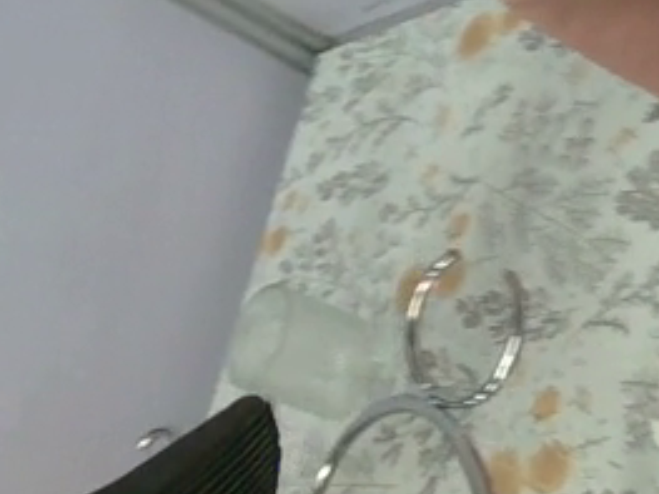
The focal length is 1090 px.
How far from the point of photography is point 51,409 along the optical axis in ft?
3.003

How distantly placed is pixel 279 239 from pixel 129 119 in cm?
16.6

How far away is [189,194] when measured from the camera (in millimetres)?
994

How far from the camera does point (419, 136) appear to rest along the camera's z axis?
32.52 inches

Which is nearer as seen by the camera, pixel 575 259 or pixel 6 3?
pixel 575 259

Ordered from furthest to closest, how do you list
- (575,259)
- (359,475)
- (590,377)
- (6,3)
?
(6,3), (359,475), (575,259), (590,377)

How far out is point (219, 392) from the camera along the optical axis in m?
0.991

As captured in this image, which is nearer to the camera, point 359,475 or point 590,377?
point 590,377

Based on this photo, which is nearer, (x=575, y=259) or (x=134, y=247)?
(x=575, y=259)

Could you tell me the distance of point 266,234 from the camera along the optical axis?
3.183 feet

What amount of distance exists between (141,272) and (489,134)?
0.359 m

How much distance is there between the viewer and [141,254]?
3.175 feet

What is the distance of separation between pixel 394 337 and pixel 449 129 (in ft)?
0.526

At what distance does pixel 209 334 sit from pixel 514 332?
0.408 meters

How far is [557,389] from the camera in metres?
0.603

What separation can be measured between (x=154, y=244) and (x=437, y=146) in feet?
0.972

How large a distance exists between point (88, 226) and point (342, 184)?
0.217 meters

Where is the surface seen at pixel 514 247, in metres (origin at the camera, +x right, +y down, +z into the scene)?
(0.119, 0.000, 0.682)

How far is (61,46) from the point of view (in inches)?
37.20

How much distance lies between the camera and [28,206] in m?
0.921

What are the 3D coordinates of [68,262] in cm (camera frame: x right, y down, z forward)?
(-21.0, 1.3, 93.4)

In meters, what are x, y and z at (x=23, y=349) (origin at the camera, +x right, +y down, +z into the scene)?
(-0.240, 0.083, 0.908)

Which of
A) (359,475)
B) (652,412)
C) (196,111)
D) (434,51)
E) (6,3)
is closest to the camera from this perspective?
(652,412)
